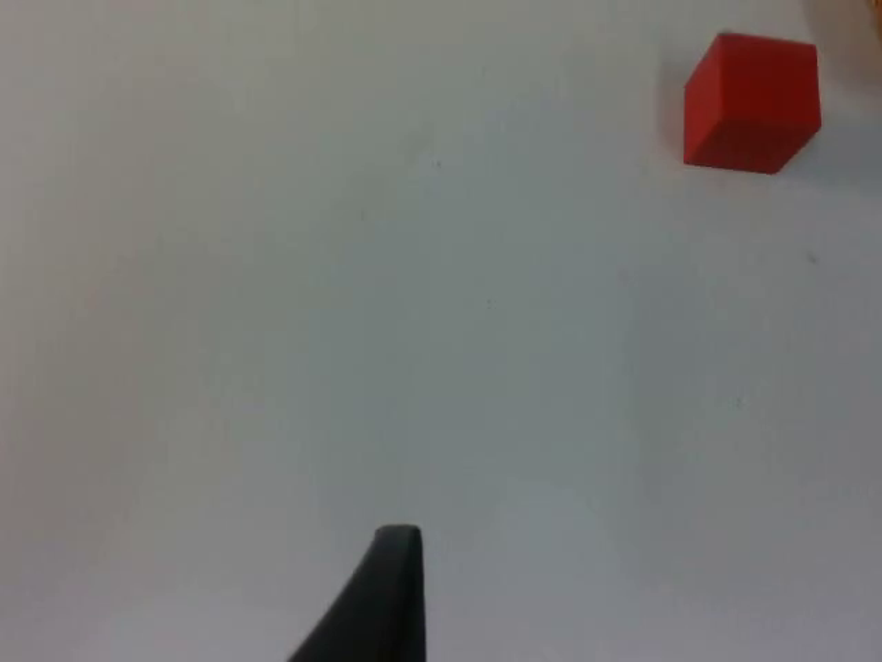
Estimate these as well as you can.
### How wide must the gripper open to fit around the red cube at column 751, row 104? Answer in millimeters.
around 71 mm

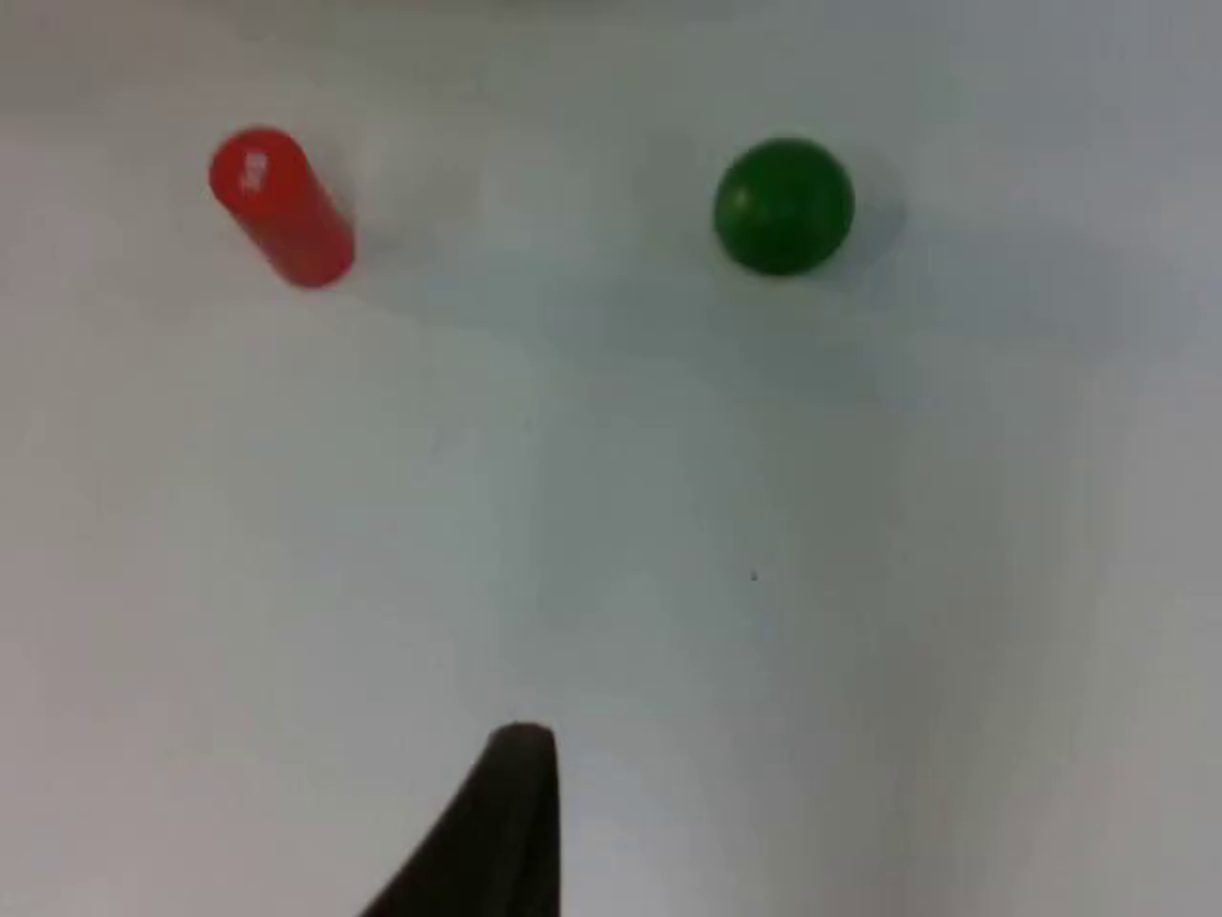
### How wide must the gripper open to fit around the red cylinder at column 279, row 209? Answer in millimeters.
around 27 mm

